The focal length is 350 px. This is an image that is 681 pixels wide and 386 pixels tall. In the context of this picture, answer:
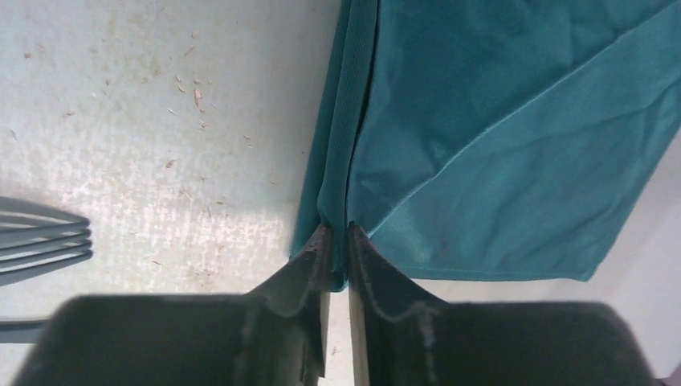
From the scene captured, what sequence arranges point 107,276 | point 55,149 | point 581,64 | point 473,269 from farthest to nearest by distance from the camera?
point 473,269
point 581,64
point 107,276
point 55,149

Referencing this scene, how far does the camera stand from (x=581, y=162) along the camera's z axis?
0.21 m

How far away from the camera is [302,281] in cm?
8.8

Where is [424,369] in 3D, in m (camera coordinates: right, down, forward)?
(0.009, 0.019, 0.038)

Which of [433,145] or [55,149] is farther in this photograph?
[433,145]

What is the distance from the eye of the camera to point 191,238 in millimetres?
153

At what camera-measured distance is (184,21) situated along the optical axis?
0.12 m

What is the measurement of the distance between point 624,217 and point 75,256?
33.0 cm

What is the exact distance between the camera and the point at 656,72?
0.20m

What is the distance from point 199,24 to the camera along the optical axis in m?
0.12

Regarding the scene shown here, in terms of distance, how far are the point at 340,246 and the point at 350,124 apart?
5.4 centimetres

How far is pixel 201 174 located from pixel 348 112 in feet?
0.22

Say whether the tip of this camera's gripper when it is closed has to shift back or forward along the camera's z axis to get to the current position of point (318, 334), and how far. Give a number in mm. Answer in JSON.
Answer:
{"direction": "back", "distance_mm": 58}

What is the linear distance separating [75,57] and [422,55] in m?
0.13

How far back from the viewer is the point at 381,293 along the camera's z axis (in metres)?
0.08

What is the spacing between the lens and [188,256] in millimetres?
156

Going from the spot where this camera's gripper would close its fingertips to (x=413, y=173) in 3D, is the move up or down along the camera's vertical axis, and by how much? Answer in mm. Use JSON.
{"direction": "up", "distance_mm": 27}

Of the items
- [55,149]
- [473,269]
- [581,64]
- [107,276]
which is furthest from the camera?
[473,269]

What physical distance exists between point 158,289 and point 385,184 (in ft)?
0.38

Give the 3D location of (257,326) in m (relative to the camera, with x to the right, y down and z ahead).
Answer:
(-0.010, 0.015, 0.039)

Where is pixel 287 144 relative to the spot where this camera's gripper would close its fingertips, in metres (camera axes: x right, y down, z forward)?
(-0.023, -0.038, 0.001)

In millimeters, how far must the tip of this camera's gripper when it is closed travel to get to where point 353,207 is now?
24

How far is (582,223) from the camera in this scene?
235mm

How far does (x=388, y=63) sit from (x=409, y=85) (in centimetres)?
1.5

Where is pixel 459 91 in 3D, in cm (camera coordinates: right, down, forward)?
(5.6, -4.9, 16.6)

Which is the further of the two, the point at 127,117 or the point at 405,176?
the point at 405,176

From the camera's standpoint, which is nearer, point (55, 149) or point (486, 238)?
point (55, 149)
